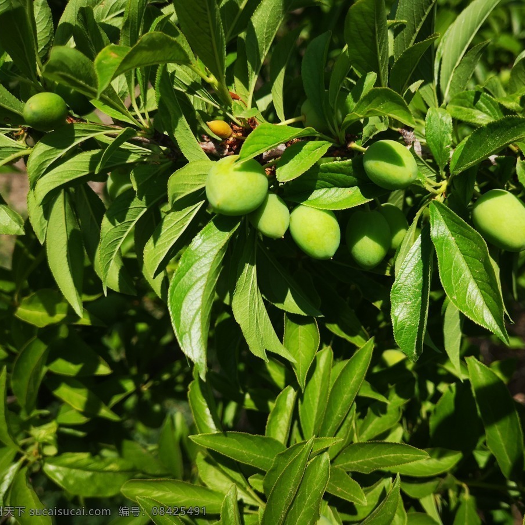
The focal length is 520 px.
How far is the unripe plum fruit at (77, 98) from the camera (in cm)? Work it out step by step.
Edge pixels: (58, 84), (89, 114)
Real span ≈ 2.1 cm
Span in the image = sqrt((89 - 58)^2 + (114 - 84)^2) = 43 px
Distance from the camera = focal length * real span / span in the image = 520 * 2.1 / 43 = 25.4 cm
